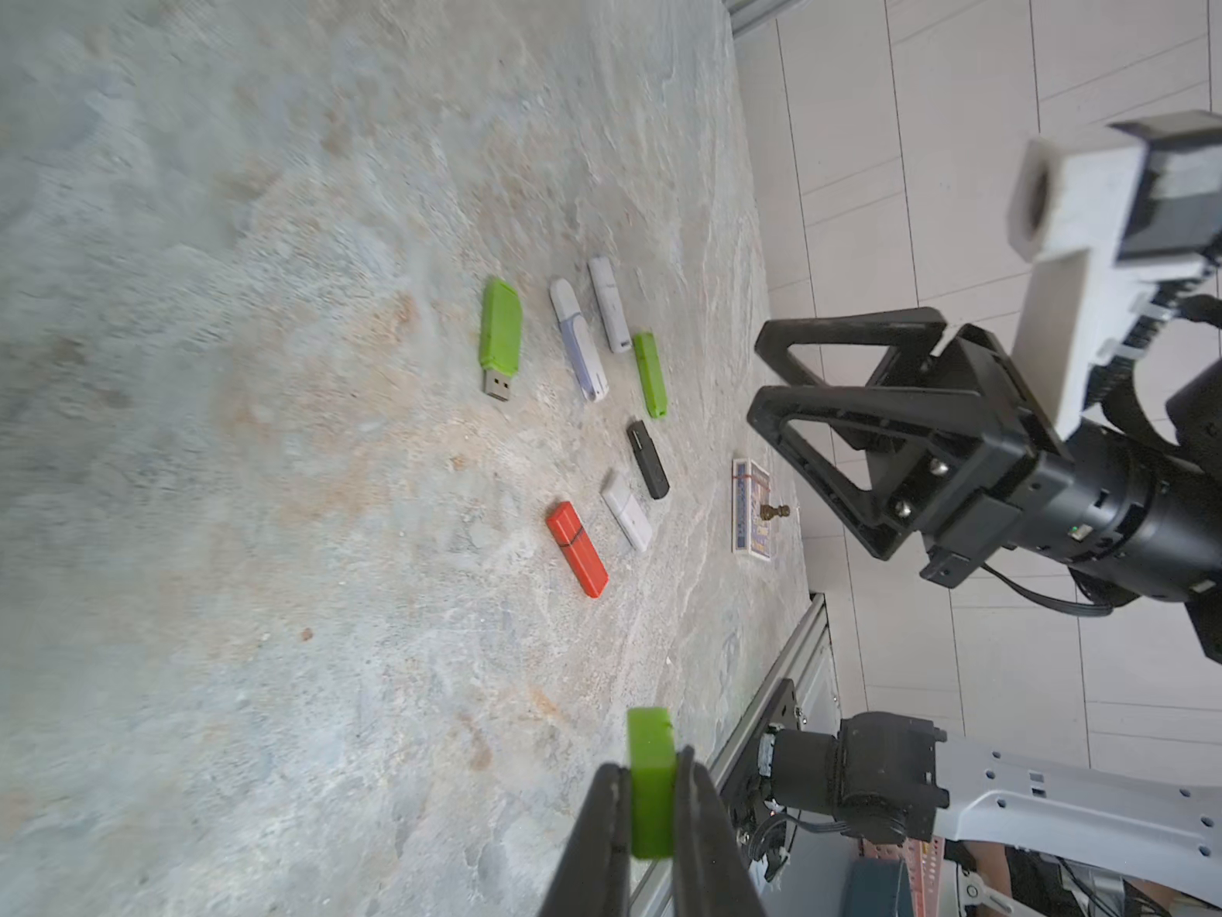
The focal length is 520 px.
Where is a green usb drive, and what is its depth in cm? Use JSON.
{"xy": [501, 301], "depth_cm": 24.6}
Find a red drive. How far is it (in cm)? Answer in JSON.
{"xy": [563, 520], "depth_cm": 27.3}
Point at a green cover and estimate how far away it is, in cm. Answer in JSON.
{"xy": [650, 733], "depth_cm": 9.8}
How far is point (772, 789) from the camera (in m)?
0.449
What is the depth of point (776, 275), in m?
0.692
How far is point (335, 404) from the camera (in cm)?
18.2
